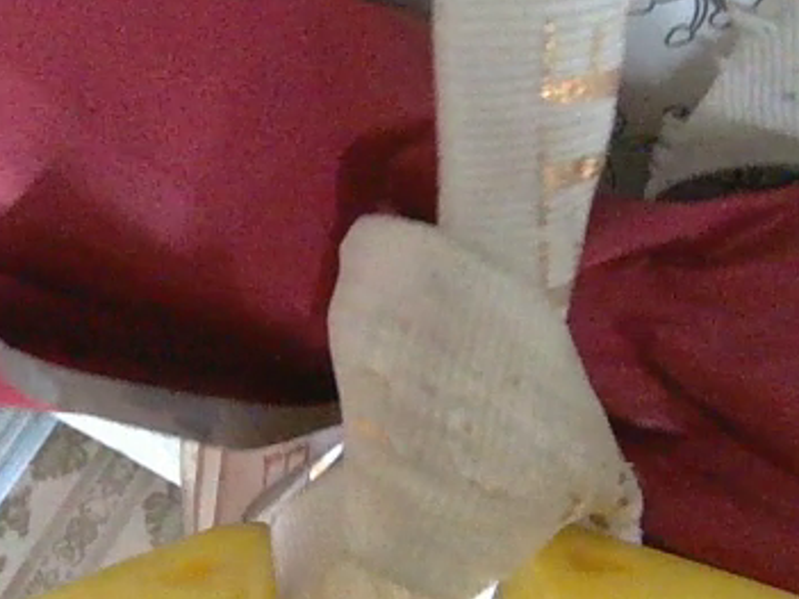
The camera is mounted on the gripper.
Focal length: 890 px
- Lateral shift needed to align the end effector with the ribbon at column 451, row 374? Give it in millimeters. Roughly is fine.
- right: 5 mm
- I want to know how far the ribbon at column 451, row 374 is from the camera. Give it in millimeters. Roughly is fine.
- 78 mm
